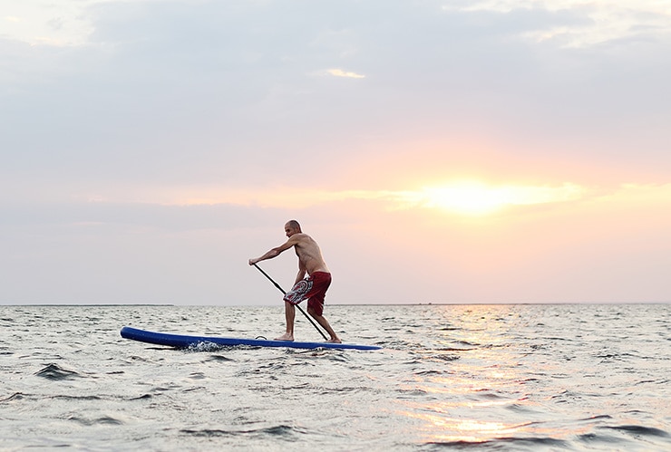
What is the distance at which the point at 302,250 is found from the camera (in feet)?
44.3

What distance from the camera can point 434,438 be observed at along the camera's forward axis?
17.7ft

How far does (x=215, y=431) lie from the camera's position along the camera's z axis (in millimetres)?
5531

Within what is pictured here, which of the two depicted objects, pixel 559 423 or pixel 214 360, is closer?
pixel 559 423

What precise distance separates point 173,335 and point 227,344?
95cm

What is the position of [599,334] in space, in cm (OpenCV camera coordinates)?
(723, 298, 2103)

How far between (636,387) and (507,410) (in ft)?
8.41

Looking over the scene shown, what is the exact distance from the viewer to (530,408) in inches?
270

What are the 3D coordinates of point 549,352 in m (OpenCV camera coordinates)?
(3.86, 2.29, 13.84)

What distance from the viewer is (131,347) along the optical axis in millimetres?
13734

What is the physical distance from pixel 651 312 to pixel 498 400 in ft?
207

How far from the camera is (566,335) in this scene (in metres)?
20.6

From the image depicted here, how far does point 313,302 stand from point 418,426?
7731 mm

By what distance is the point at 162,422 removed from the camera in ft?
19.4

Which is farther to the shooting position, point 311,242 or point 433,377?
point 311,242

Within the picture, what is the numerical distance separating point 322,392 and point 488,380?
2.43m

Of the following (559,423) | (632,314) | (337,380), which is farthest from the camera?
(632,314)

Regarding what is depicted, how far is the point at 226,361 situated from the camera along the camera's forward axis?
1082cm

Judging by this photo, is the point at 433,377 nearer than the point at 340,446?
No

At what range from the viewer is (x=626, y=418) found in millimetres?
6383

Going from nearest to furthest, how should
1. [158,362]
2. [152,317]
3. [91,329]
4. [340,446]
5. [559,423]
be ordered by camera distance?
[340,446], [559,423], [158,362], [91,329], [152,317]

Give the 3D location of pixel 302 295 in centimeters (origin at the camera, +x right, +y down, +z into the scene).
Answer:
(-58, 122, 1346)

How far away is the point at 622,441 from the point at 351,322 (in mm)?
29481
